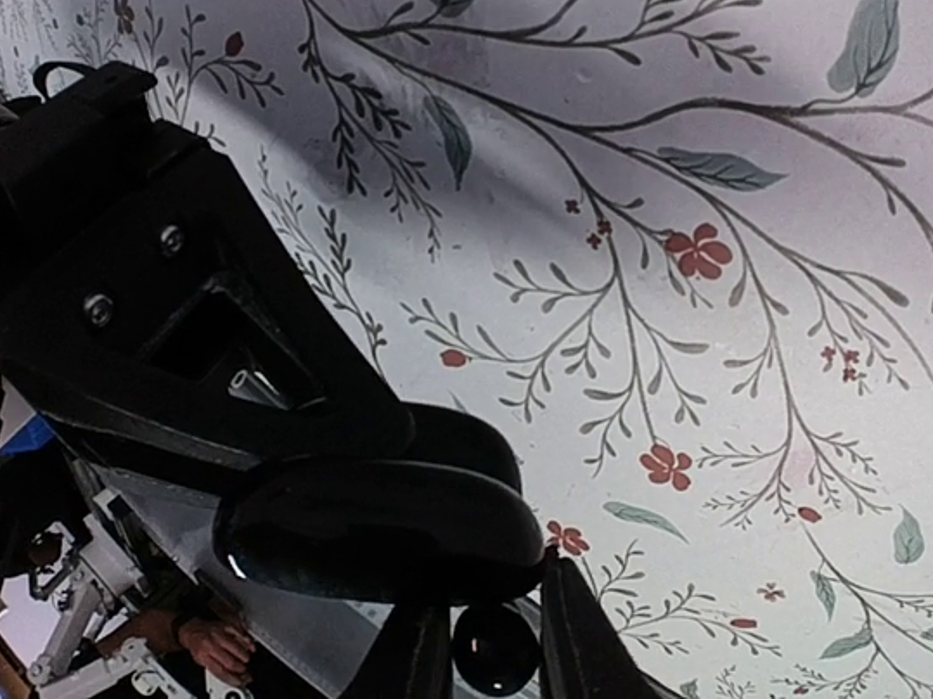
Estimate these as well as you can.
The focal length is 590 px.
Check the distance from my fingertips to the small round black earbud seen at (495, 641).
About 25mm straight-line.
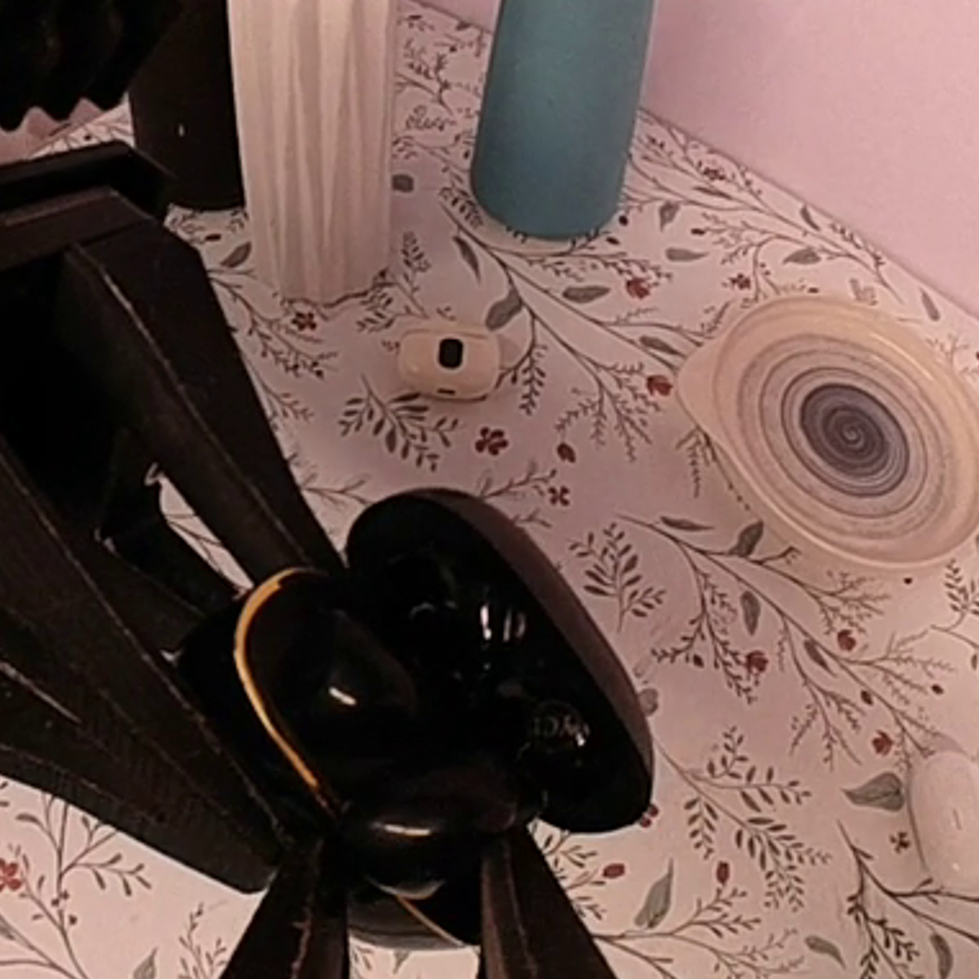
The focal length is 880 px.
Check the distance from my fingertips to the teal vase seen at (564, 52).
About 425mm straight-line.
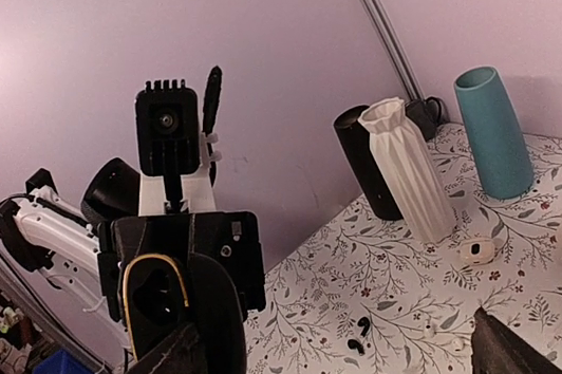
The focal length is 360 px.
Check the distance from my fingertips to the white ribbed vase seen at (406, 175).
About 432mm straight-line.
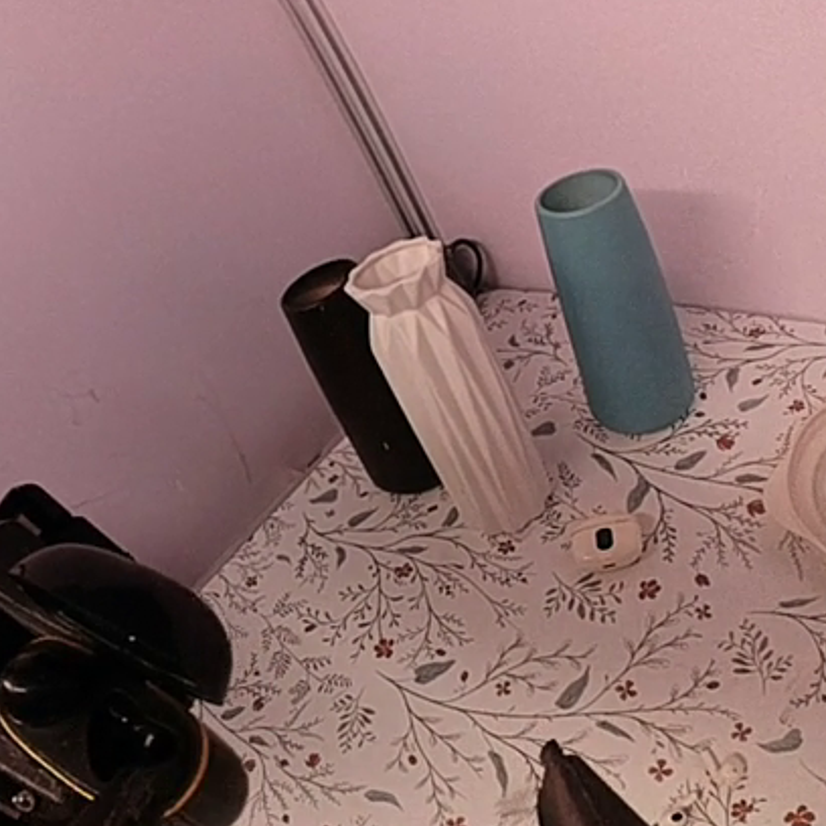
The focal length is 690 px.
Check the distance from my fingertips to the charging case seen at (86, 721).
About 49mm straight-line.
